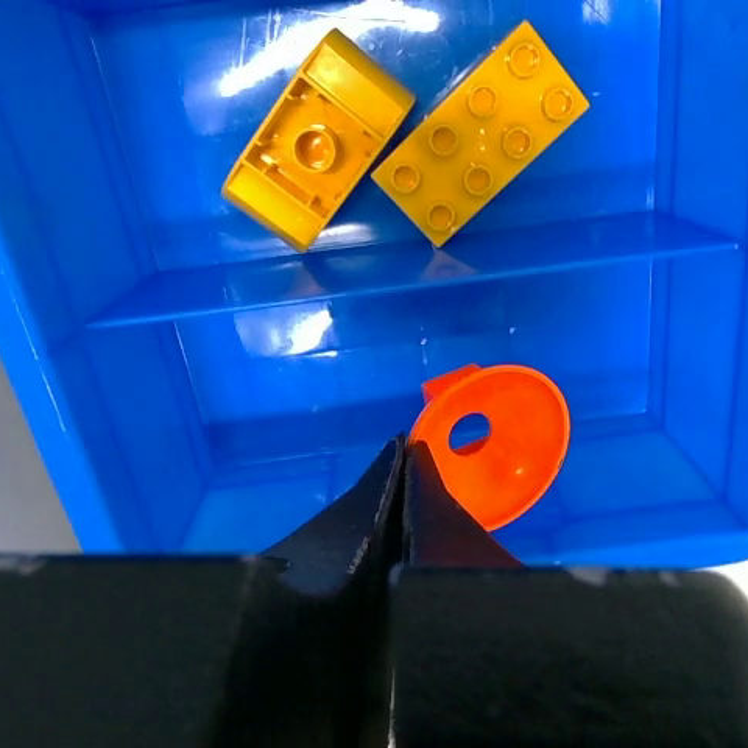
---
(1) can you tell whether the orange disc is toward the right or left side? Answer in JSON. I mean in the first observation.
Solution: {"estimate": "right"}
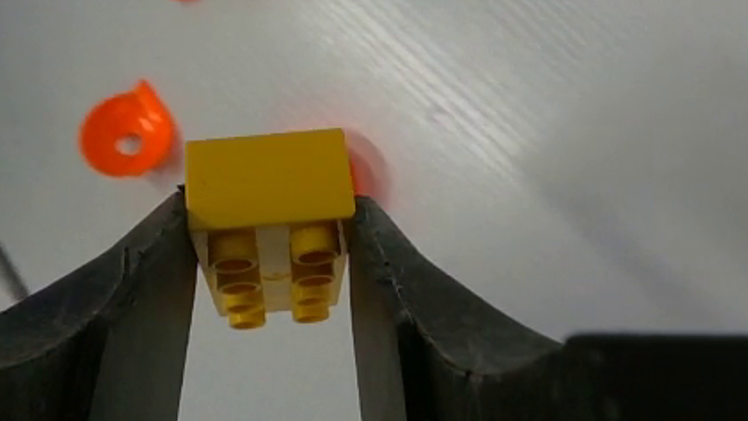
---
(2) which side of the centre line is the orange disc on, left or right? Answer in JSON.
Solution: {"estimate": "left"}
